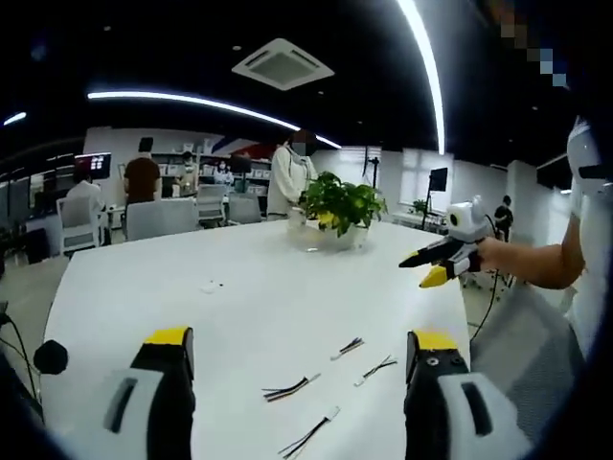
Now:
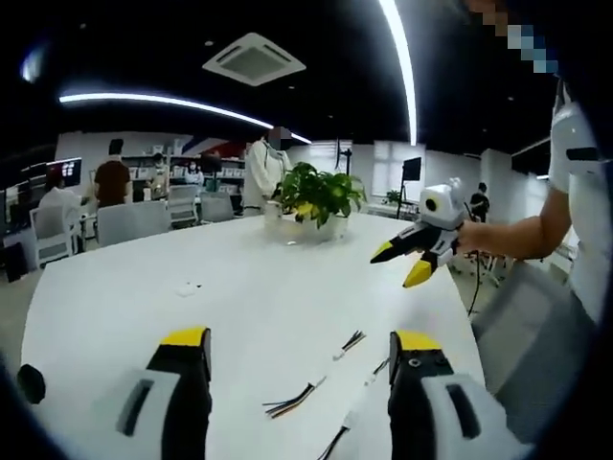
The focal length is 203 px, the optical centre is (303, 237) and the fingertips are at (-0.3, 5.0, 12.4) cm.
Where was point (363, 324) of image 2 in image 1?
[366, 331]
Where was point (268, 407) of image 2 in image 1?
[266, 392]
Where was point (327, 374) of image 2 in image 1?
[322, 372]
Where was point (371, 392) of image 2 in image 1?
[359, 392]
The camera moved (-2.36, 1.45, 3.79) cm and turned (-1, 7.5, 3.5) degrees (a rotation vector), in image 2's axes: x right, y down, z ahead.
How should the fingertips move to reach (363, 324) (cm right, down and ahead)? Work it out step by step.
Match in image 1: (366, 331)
Lens distortion: too large to triangulate
Depth ≈ 32.7 cm
Right of the camera ≈ 10.6 cm
Down from the camera ≈ 15.5 cm
Offset = (right, down, depth) - fingertips = (10.6, 15.5, 32.7) - (-0.3, 5.0, 12.4) = (10.9, 10.5, 20.3) cm
If I closed now, would that point be between the fingertips? no
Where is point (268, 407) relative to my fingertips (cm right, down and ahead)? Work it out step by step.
Match in image 1: (266, 392)
Lens distortion: too large to triangulate
Depth ≈ 16.2 cm
Right of the camera ≈ -3.9 cm
Down from the camera ≈ 18.8 cm
Offset = (right, down, depth) - fingertips = (-3.9, 18.8, 16.2) - (-0.3, 5.0, 12.4) = (-3.6, 13.8, 3.8) cm
If I closed now, would that point be between the fingertips? no
